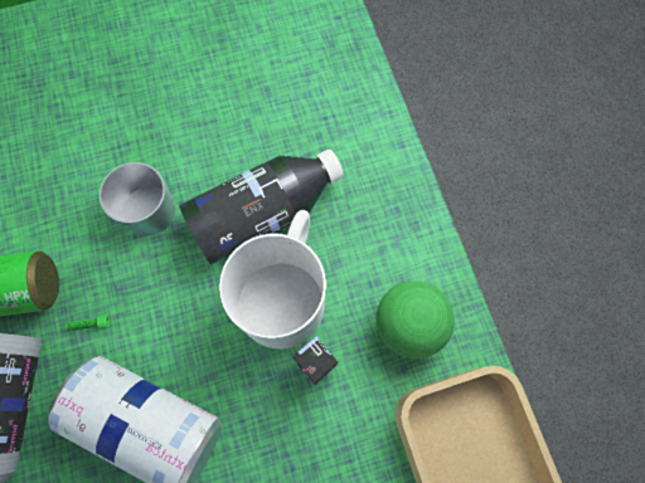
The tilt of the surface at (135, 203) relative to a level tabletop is 1°.
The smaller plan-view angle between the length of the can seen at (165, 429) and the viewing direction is 65°.
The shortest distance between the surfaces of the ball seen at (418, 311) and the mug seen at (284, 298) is 1.8 inches.
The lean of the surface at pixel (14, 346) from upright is 34°.
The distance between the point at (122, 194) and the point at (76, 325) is 5.0 inches.
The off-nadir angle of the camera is 17°.
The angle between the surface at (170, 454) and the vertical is 88°.
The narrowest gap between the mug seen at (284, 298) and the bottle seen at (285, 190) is 0.3 inches.
